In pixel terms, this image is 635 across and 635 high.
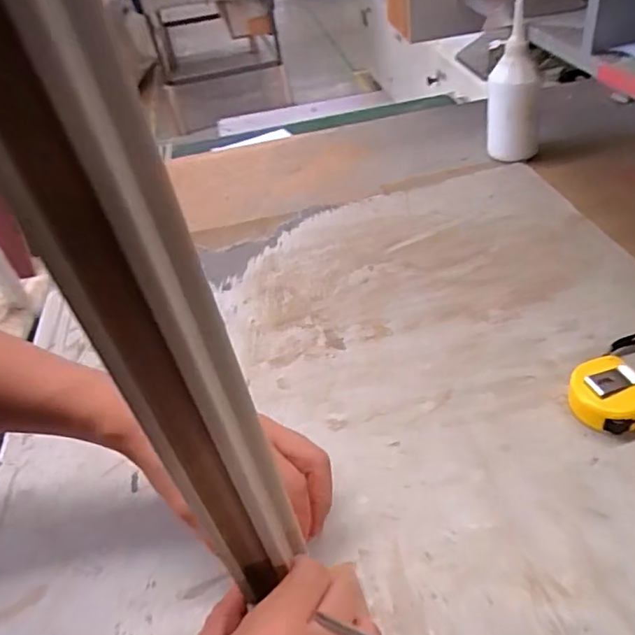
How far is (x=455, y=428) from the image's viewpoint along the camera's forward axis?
44.4 cm

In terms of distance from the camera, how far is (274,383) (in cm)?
51.0

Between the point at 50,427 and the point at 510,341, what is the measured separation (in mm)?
372

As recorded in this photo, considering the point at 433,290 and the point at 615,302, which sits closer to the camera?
the point at 615,302

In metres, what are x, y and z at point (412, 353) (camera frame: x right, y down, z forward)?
(0.089, 0.033, 0.514)

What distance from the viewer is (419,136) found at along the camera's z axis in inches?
35.89

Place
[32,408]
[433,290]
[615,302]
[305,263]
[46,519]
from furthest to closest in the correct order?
[305,263], [433,290], [615,302], [46,519], [32,408]

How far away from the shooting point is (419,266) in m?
0.621

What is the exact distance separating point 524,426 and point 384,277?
9.46 inches

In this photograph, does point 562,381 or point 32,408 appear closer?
point 32,408

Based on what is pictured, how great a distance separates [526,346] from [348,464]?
0.198 m

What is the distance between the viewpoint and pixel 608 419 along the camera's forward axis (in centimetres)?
39.8

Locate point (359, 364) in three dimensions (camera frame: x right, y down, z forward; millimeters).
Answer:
(40, 43, 515)

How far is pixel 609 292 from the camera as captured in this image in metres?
0.521

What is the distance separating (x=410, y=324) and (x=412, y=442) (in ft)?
0.458

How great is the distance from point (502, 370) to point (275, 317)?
233mm

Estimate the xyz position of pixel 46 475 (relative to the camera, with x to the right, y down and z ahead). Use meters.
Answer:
(-0.216, 0.128, 0.483)

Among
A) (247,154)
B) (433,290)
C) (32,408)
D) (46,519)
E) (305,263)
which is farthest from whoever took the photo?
(247,154)

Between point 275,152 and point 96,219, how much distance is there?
0.828m

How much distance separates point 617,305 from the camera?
0.506 m

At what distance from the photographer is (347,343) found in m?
0.535

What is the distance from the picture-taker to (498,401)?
1.497ft

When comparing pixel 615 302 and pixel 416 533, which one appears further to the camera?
pixel 615 302
